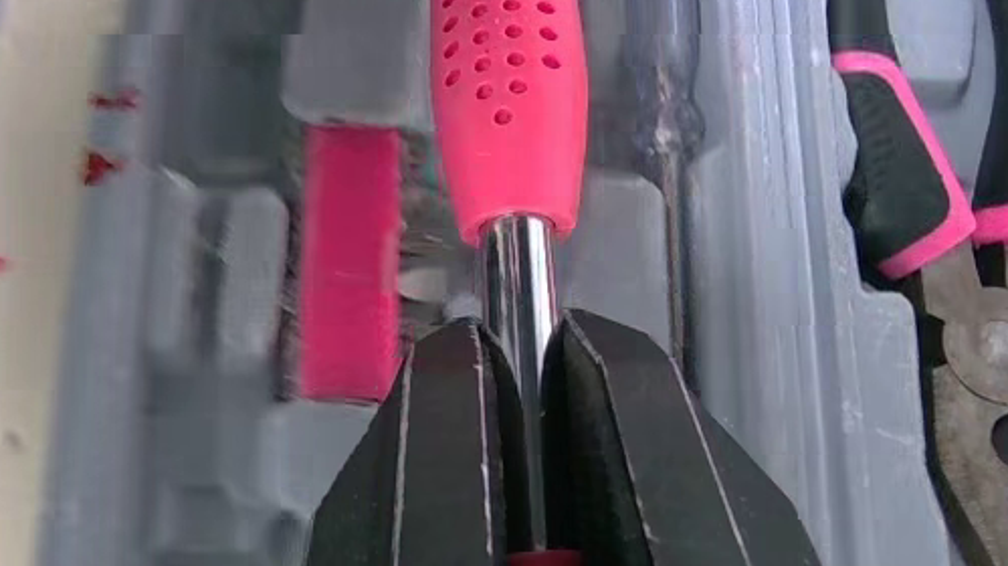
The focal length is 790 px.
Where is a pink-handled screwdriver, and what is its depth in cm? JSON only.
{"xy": [508, 49], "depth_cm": 10.7}
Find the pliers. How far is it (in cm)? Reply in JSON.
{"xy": [982, 267], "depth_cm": 14.3}
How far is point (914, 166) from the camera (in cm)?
14.0
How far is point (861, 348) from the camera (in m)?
0.133
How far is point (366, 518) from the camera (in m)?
0.064
